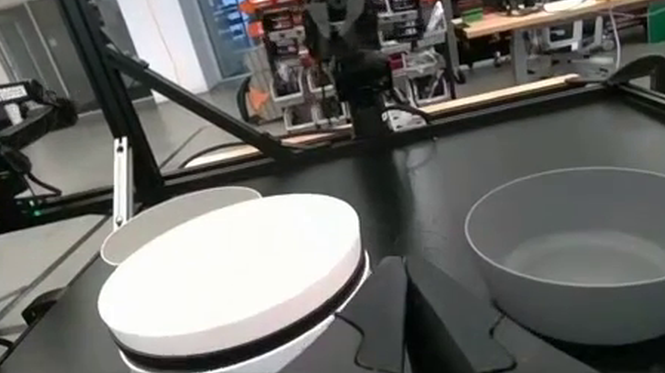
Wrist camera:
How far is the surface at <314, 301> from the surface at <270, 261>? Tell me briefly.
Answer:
Taking depth into account, the surface at <314, 301> and the surface at <270, 261> are 0.042m apart.
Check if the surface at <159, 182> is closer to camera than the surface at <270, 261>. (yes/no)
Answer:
No
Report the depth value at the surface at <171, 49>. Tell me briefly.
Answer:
The surface at <171, 49> is at a depth of 4.596m.
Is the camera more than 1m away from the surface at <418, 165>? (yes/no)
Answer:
No
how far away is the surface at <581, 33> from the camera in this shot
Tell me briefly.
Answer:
The camera is separated from the surface at <581, 33> by 3.189m.
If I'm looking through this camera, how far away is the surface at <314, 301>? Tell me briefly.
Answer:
The range from the camera to the surface at <314, 301> is 0.236m.
